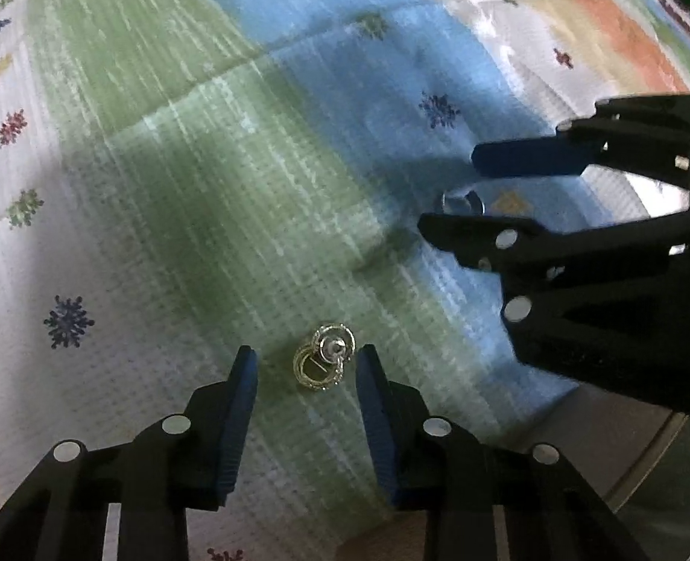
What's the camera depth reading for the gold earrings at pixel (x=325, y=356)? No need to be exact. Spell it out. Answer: one hundred thirty-four millimetres
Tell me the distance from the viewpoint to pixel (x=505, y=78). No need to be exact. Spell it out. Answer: one hundred seventy-four millimetres
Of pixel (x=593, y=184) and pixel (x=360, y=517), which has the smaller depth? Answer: pixel (x=360, y=517)
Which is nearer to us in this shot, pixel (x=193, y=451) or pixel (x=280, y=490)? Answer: pixel (x=193, y=451)
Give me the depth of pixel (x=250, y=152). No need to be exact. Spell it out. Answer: one hundred forty millimetres
